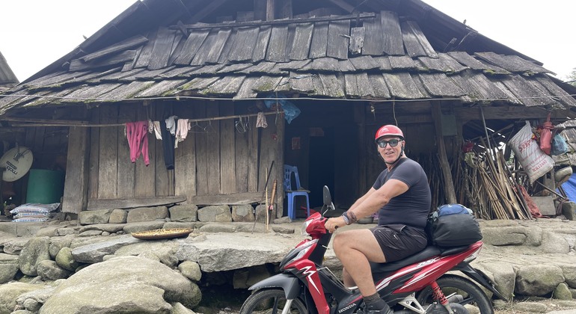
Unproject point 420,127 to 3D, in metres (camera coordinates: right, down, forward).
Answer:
(2.90, -0.64, 7.93)

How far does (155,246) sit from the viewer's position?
5.57 m

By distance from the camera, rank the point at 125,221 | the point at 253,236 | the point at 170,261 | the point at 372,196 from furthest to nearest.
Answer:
the point at 125,221
the point at 253,236
the point at 170,261
the point at 372,196

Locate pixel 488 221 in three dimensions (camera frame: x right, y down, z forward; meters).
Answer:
(3.54, 1.14, 6.40)

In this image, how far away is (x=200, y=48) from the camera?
27.3 ft

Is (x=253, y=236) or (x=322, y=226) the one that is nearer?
(x=322, y=226)

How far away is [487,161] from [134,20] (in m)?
8.52

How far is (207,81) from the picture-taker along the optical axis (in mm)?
6828

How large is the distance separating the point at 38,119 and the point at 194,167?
3.43 metres

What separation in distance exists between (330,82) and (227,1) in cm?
428

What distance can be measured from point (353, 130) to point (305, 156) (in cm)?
136

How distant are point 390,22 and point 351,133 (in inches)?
102

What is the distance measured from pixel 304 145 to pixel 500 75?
4384 millimetres

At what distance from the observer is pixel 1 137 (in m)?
8.67

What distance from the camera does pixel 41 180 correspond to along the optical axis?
816cm

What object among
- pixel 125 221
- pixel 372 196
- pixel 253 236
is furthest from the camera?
pixel 125 221

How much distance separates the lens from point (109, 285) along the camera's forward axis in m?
3.81

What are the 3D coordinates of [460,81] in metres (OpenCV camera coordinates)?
(3.03, -1.32, 6.38)

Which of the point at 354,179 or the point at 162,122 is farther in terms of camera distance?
the point at 354,179

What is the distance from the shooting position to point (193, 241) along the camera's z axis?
18.3 ft

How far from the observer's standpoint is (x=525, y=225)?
6133 mm

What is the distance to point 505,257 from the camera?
535 cm

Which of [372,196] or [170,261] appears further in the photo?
[170,261]
